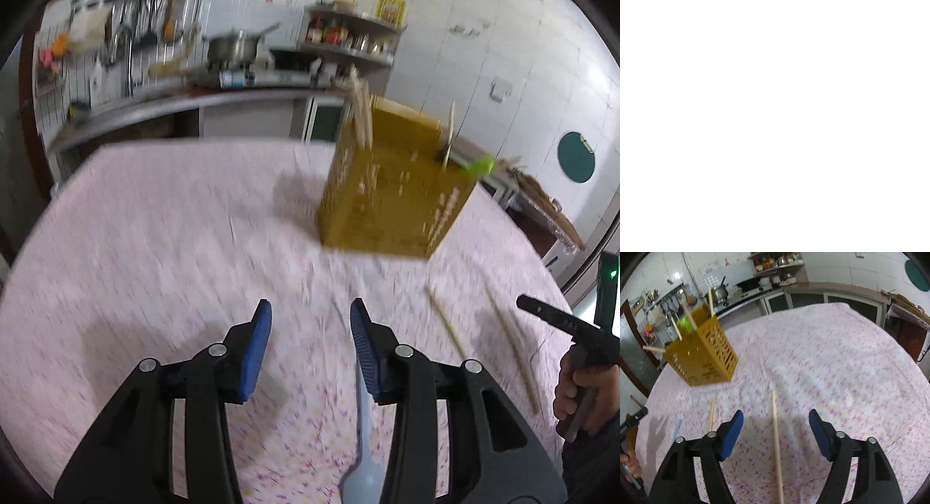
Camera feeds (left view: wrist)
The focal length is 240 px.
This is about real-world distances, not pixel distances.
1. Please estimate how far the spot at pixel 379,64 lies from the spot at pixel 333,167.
About 1.87m.
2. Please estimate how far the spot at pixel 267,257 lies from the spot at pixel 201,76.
About 1.12m.
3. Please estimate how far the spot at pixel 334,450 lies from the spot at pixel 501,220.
About 0.61m.
